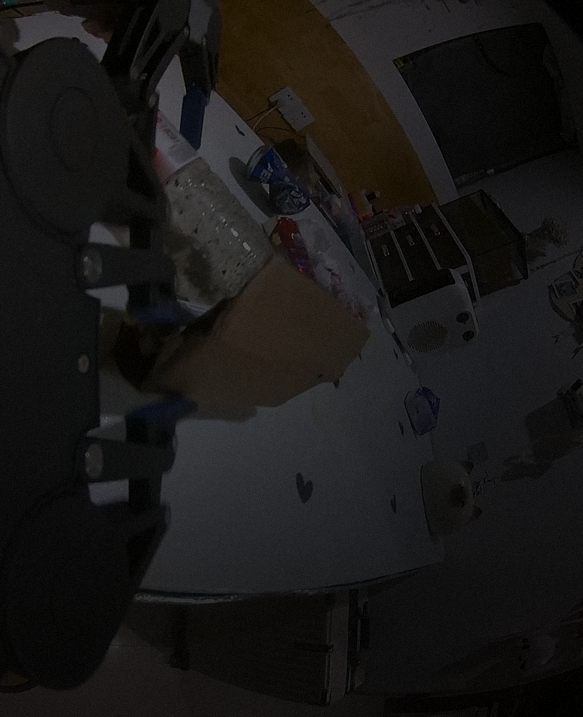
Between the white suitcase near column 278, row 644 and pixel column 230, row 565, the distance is 66 centimetres.
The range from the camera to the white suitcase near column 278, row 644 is 58 centimetres.
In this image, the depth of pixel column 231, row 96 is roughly 87 centimetres.
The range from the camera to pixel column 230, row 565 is 18 centimetres.
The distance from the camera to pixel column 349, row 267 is 70 centimetres.
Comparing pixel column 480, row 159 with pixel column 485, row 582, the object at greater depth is pixel column 480, row 159.
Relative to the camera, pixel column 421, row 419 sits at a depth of 68 centimetres.
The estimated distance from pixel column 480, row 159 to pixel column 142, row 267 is 161 centimetres.
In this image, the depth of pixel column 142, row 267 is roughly 8 centimetres.
